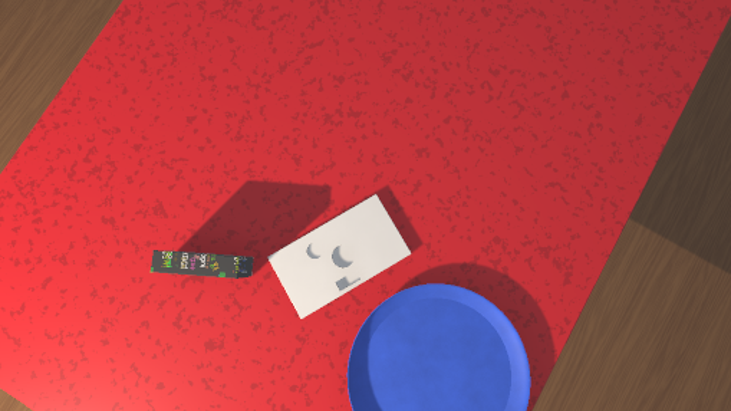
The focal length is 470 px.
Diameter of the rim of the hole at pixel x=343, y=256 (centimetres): 3
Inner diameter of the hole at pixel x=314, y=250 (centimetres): 2
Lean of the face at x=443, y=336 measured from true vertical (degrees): 90
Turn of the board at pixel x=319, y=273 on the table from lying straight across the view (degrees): 30
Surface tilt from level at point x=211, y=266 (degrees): 0
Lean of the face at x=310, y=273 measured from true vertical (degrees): 90
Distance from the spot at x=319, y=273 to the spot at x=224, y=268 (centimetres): 13
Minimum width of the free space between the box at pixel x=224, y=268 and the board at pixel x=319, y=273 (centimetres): 2
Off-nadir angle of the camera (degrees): 7
